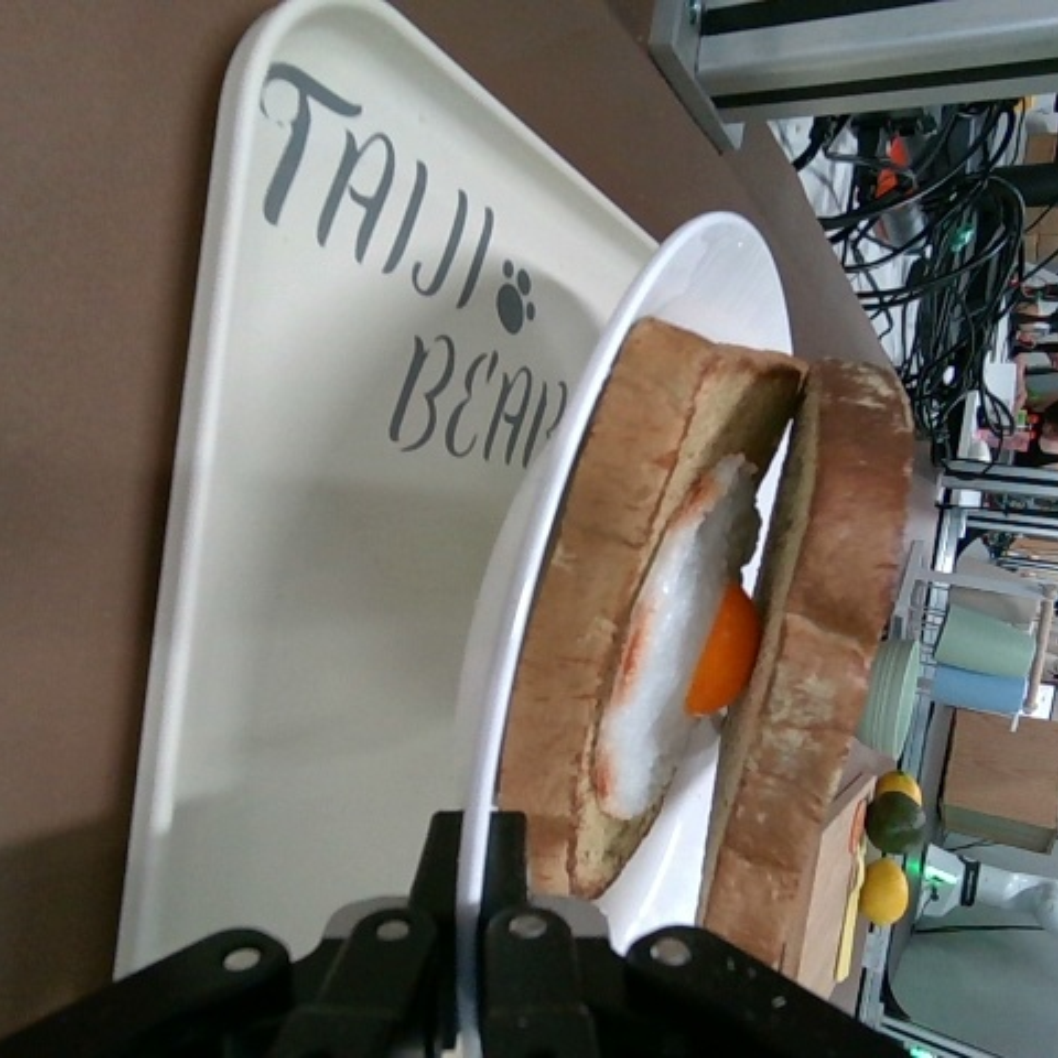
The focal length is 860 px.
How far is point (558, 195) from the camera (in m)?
0.241
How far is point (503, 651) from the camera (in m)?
0.134
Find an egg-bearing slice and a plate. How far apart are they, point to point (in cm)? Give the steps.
Egg-bearing slice: pixel (708, 541), depth: about 19.0 cm
Plate: pixel (713, 276), depth: about 20.1 cm
Difference across the image: about 6.3 cm
Depth difference = 20.1 - 19.0 = 1.1 cm
Total distance = sqrt(difference across the image^2 + depth difference^2) = sqrt(6.3^2 + 1.1^2) = 6.4 cm
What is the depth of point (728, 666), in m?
0.203
